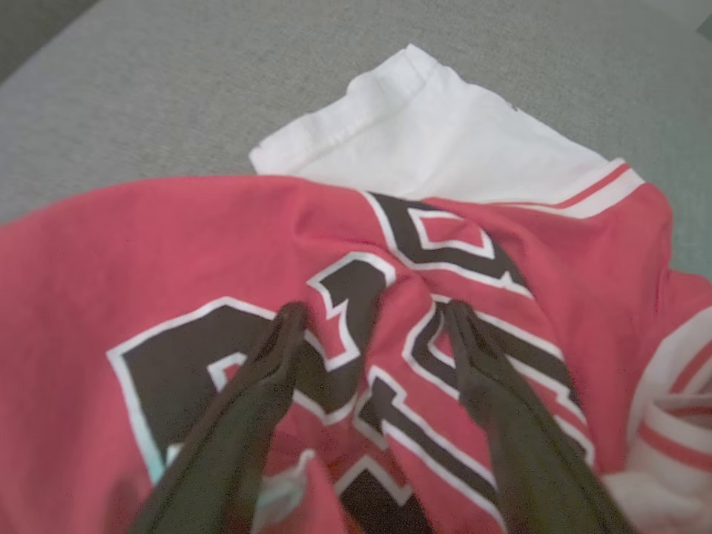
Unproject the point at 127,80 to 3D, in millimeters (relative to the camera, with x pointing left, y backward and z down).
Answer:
(103, -168, -84)

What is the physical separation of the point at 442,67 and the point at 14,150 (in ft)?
0.674

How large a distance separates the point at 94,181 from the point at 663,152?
336mm

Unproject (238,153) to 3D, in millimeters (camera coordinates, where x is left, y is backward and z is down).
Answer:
(51, -161, -49)

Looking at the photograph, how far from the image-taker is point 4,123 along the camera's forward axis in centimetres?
15.0

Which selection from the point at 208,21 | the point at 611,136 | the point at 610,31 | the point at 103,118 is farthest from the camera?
the point at 610,31

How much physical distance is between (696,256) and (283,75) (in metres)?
0.263

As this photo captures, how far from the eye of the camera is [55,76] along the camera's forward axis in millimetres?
163

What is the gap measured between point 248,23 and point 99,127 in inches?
3.79

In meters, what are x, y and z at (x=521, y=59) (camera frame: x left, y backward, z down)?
(-0.111, -0.241, -0.139)

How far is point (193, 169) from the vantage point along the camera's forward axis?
0.154m

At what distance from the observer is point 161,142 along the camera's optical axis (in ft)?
0.515

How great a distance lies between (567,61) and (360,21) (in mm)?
155

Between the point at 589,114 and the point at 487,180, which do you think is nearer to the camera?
the point at 487,180

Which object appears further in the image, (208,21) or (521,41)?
(521,41)

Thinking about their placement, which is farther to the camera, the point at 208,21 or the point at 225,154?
the point at 208,21

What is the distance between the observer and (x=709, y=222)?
0.225 meters

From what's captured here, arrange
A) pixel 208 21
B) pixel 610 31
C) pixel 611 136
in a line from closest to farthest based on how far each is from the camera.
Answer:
pixel 208 21 → pixel 611 136 → pixel 610 31

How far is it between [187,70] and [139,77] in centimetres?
2.1

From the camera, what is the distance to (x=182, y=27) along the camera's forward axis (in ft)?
0.617

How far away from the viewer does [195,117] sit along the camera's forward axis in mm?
165

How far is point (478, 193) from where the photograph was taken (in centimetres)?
17.4

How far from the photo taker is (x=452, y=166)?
0.586 feet
